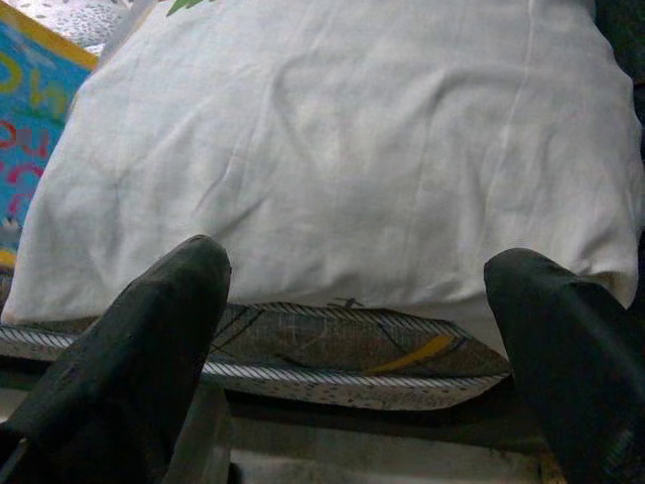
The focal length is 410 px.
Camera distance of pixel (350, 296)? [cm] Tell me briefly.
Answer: About 22.0 centimeters.
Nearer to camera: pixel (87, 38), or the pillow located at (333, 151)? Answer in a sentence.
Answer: The pillow located at (333, 151) is in front.
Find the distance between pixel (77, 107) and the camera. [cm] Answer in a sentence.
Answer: It's 21.1 centimeters away.
